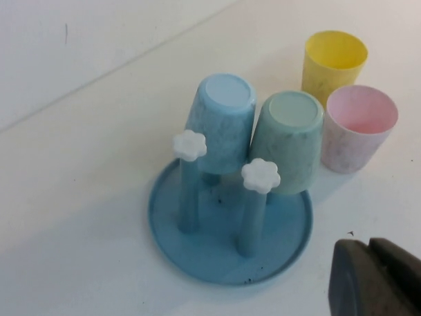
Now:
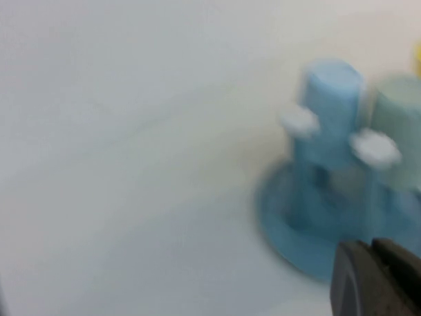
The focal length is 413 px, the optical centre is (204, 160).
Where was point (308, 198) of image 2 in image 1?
[203, 202]
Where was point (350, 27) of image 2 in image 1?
[241, 1]
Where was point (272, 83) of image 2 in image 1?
[164, 67]
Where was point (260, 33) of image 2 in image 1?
[149, 7]
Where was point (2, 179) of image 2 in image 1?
out of view
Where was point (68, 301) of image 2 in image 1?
out of view
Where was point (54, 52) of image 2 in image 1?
out of view
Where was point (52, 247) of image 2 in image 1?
out of view
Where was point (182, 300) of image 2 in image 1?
out of view
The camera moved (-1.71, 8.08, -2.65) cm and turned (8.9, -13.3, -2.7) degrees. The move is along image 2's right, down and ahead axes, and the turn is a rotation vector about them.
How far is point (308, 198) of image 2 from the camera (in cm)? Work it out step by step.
Same point in image 1: (203, 202)
Lens distortion: small
Corrected for the turn = (203, 202) rotated by (-8.9, 13.3, 2.7) degrees = (298, 273)
Shift in y = 273 - 198 = 75 px
Pixels from centre = 273 - 160 = 113 px
Depth = (focal length × move down - pixels from centre × move ahead) / shift = (413 × 8.08 - 113 × (-2.65)) / 75 = (3337.04 - (-299.45)) / 75 = 3636.49 / 75 = 48.5 cm
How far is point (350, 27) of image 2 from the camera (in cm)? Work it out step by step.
Same point in image 1: (241, 1)
Lens distortion: small
Corrected for the turn = (241, 1) rotated by (-8.9, 13.3, 2.7) degrees = (344, 69)
Shift in y = 69 - 27 = 42 px
Pixels from centre = 69 - 160 = -91 px
Depth = (focal length × move down - pixels from centre × move ahead) / shift = (413 × 8.08 - (-91) × (-2.65)) / 42 = (3337.04 - 241.15) / 42 = 3095.89 / 42 = 73.7 cm
